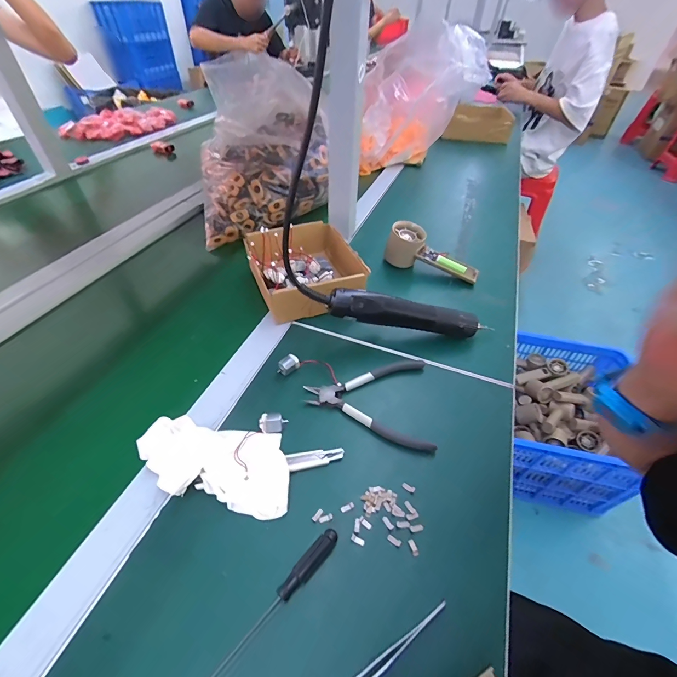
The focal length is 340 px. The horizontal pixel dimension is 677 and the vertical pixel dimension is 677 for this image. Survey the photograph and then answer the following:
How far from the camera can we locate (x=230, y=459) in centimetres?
32.4

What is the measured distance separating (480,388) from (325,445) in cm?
20.3

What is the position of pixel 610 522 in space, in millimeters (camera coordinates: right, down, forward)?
(719, 486, 900)

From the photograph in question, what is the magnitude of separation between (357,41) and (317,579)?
60.2 centimetres

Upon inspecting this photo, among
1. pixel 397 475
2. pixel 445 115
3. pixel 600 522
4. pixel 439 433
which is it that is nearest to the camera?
pixel 397 475

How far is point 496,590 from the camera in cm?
27.2

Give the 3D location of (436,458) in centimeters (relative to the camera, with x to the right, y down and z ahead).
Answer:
(10.3, 12.5, 35.6)

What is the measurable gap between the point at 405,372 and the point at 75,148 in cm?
118.7

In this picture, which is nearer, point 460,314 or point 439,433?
point 439,433

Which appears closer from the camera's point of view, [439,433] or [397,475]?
[397,475]

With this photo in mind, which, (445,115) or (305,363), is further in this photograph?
(445,115)

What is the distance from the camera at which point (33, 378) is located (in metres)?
0.78

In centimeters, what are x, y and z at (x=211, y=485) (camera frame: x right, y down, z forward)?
(-11.7, 13.5, 31.3)

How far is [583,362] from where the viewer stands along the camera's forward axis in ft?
3.46

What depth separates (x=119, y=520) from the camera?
0.986 feet

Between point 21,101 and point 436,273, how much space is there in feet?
2.94

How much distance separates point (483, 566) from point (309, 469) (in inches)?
6.69

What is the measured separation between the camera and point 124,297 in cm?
91.6

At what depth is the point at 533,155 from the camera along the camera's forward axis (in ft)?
4.83

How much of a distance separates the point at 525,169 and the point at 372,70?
3.582ft

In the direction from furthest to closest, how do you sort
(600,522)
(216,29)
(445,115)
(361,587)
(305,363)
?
(216,29) → (600,522) → (445,115) → (305,363) → (361,587)

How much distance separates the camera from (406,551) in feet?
0.96

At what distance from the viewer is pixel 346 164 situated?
55.8cm
